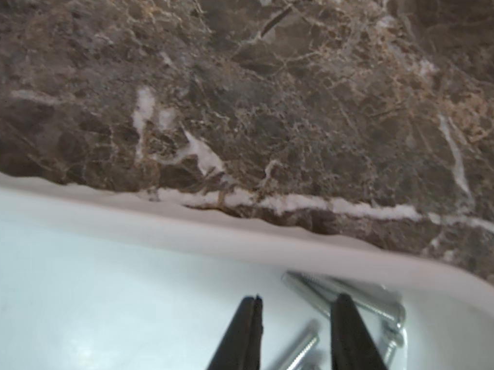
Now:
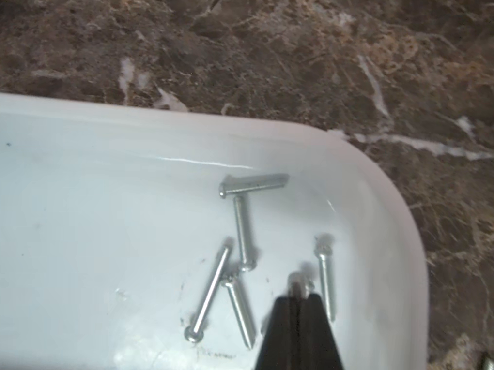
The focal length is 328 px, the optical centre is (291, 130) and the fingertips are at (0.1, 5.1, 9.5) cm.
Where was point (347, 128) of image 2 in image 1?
[420, 205]
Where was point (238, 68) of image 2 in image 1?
[291, 116]
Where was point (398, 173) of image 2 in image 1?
[476, 265]
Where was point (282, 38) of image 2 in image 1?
[348, 84]
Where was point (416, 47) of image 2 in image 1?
out of view
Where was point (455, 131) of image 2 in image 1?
out of view
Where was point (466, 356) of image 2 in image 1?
out of view
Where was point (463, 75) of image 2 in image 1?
out of view
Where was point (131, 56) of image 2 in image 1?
[151, 85]
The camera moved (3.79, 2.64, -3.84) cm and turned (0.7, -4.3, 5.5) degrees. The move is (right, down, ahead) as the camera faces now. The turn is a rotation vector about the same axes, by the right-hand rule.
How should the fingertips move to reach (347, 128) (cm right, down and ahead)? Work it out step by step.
Same point in image 1: (420, 205)
Lens distortion: small
With the camera's turn undone = (420, 205) rotated by (-0.7, 4.3, -5.5) degrees = (457, 197)
Shift in x = 457 - 347 = 110 px
Pixels from centre = 457 - 291 = 166 px
Depth = (focal length * move right - pixels from centre * move ahead) / shift = (328 * 3.79 - 166 * (-3.84)) / 110 = (1243.12 - (-637.44)) / 110 = 1880.56 / 110 = 17.1 cm
Right of the camera = (x - centre x) * depth / focal length = (347 - 291) * 17.1 / 328 = 2.9 cm
Down from the camera = (y - centre y) * depth / focal length = (128 - 130) * 17.1 / 328 = -0.1 cm
From the fingertips = (right, down, depth) - fingertips = (2.9, -0.1, 17.1) - (0.1, 5.1, 9.5) = (2.8, -5.2, 7.6) cm
Between the fingers? no
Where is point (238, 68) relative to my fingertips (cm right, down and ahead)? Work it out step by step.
Same point in image 1: (291, 116)
Lens distortion: small
With the camera's turn undone = (291, 116) rotated by (-0.7, 4.3, -5.5) degrees = (314, 119)
Shift in x = 314 - 238 = 76 px
Pixels from centre = 314 - 291 = 23 px
Depth = (focal length * move right - pixels from centre * move ahead) / shift = (328 * 3.79 - 23 * (-3.84)) / 76 = (1243.12 - (-88.32)) / 76 = 1331.44 / 76 = 17.5 cm
Right of the camera ≈ -2.8 cm
Down from the camera ≈ -3.1 cm
From the fingertips = (right, down, depth) - fingertips = (-2.8, -3.1, 17.5) - (0.1, 5.1, 9.5) = (-2.9, -8.2, 8.0) cm
Between the fingers? no
